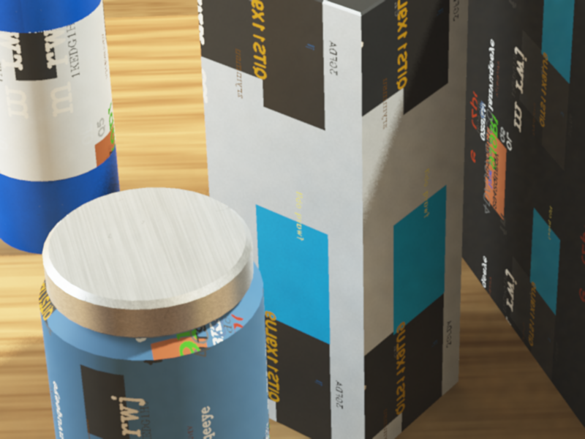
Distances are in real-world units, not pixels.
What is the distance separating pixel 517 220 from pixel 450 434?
9.4 cm

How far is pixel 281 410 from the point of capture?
79.2 cm

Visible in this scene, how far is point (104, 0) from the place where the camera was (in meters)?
1.302

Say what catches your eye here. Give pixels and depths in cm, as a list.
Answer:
- jar (154,320): 62.4 cm

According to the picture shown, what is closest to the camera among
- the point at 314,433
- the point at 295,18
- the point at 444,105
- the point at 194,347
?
the point at 194,347

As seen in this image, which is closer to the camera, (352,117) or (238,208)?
(352,117)

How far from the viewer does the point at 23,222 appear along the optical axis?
0.894m

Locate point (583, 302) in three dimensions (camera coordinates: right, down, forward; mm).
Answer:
(113, 32, 764)

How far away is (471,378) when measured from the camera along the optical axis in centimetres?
81.8

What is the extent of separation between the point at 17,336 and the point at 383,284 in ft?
0.630

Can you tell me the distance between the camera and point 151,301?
2.039 feet

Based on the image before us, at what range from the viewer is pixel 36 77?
84.9 cm

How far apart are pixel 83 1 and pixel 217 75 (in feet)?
0.461

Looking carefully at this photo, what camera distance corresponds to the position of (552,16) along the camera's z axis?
0.737 meters

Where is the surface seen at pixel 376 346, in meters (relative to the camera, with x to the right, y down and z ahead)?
(0.032, 0.048, 0.749)

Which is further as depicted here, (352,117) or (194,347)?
(352,117)

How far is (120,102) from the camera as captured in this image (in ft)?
3.323

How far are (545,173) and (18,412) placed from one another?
0.235 metres
